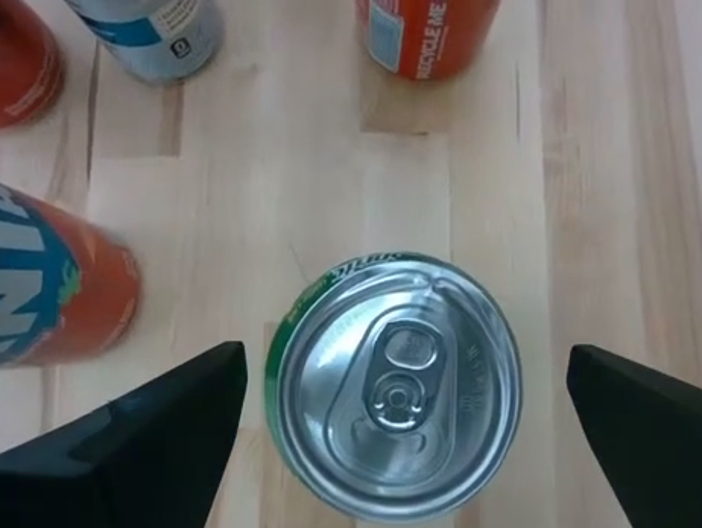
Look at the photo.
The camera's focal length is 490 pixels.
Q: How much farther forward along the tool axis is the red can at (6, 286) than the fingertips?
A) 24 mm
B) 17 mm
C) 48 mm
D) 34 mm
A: D
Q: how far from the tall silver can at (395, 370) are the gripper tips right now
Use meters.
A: 0.007 m
